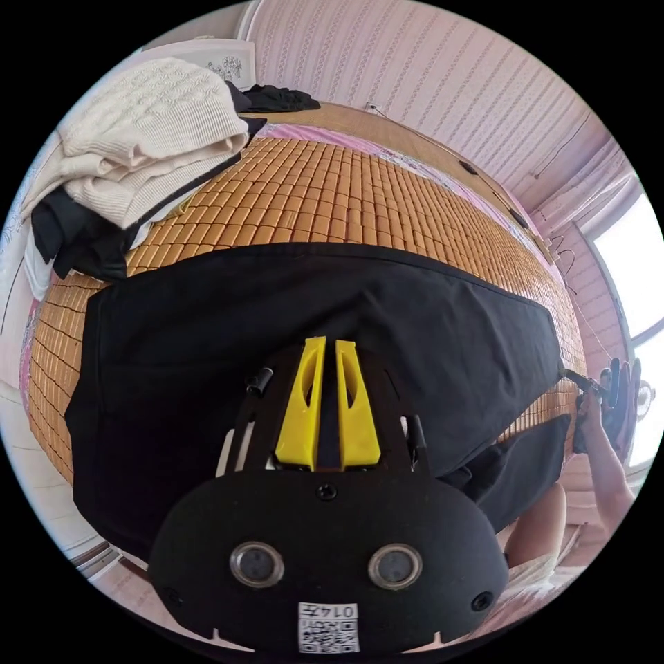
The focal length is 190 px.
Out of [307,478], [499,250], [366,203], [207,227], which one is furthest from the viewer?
[499,250]

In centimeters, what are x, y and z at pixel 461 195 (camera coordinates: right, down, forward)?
(41.0, -46.2, 44.2)

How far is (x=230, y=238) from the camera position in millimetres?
202

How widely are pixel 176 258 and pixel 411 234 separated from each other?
34.2 centimetres

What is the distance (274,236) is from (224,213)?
9.2 centimetres

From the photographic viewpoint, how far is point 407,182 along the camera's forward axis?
0.360 m

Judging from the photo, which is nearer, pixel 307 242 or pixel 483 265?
pixel 307 242

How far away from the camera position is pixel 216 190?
0.224 m

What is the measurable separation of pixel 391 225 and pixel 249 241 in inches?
8.50

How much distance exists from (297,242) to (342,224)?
8.5 cm

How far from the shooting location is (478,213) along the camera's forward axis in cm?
42.5

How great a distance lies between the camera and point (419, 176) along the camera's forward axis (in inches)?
15.71

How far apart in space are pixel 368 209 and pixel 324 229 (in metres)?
0.101

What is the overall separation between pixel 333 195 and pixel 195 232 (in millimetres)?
217

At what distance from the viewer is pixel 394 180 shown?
343 mm

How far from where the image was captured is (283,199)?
0.790 feet

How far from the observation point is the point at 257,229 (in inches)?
8.48

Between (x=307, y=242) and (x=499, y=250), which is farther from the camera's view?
(x=499, y=250)

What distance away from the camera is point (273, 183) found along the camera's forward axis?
251 millimetres

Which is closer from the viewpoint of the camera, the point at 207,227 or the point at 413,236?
the point at 207,227

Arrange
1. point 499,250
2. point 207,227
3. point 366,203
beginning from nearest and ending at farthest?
1. point 207,227
2. point 366,203
3. point 499,250

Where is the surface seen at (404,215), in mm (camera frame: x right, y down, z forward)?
(125, -220, 293)

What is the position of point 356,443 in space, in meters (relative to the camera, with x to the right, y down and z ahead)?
(0.008, 0.038, 0.066)
